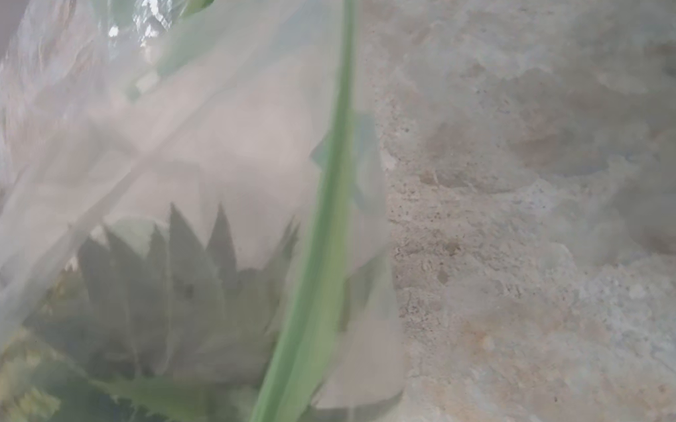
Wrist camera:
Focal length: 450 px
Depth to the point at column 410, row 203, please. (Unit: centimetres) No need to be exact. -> about 24 cm
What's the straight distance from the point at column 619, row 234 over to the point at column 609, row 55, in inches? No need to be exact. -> about 3 in
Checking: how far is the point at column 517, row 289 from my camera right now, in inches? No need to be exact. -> about 8 in
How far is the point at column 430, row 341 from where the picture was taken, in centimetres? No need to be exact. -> about 23 cm
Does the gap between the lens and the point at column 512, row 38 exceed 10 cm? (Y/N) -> Y
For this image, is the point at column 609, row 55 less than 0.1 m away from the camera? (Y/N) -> N
